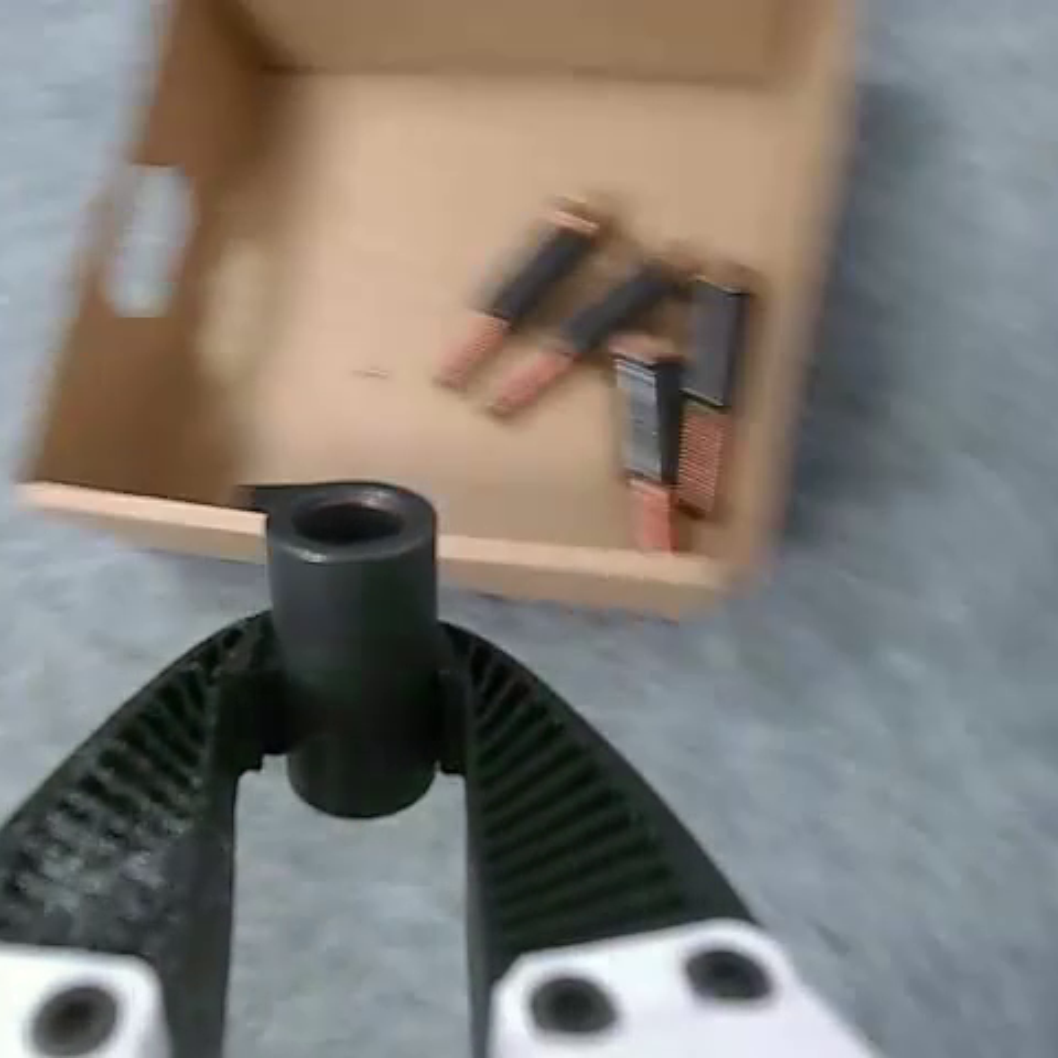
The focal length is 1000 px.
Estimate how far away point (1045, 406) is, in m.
0.282
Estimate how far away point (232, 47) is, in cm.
35.0
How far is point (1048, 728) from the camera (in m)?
0.262
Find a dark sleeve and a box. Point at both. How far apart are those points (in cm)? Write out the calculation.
Dark sleeve: at (355, 574), depth ≈ 11.2 cm
Box: at (135, 355), depth ≈ 32.9 cm
Difference in the image plane ≈ 10.4 cm
Depth difference = 32.9 − 11.2 = 21.7 cm
Straight-line distance = √(difference in the image plane² + depth difference²) = √(10.4² + 21.7²) = 24.1 cm
